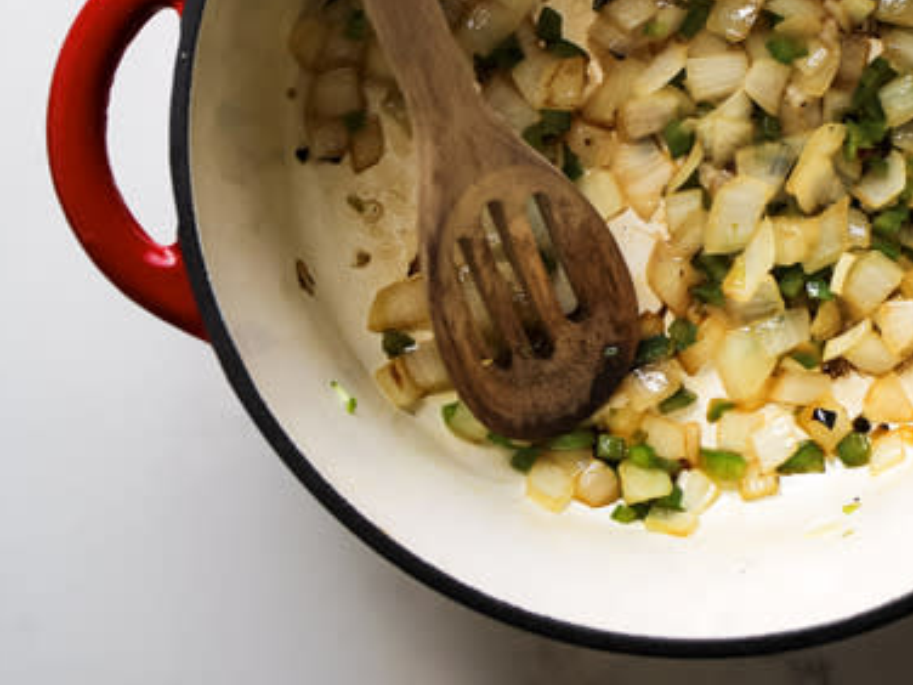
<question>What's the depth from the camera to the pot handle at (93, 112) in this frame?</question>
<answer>roughly 50.3 cm</answer>
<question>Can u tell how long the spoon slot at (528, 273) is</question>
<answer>roughly 3.9 cm</answer>
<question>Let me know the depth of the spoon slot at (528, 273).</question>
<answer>roughly 54.3 cm</answer>
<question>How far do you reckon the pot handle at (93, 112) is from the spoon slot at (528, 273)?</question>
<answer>roughly 11.2 cm</answer>
